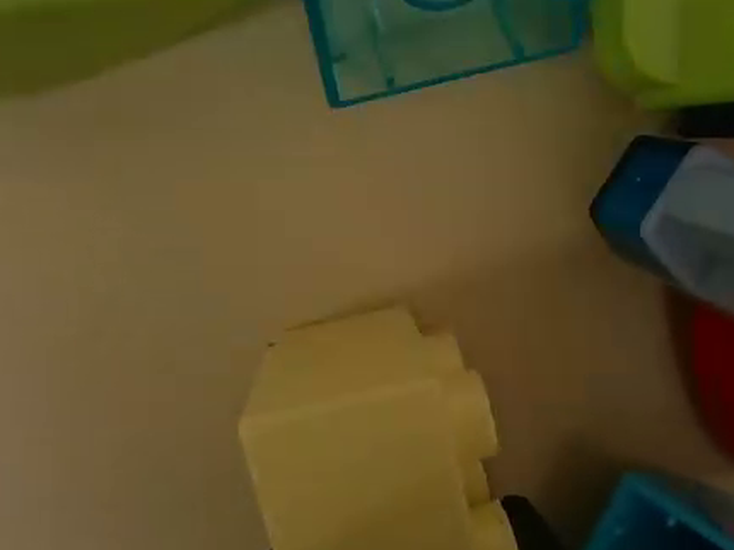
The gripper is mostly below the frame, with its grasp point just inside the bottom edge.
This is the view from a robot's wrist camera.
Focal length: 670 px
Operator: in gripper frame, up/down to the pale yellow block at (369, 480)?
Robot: Jog 0.029 meters up.
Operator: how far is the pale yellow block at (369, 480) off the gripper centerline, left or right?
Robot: 0.004 meters to the left, approximately.
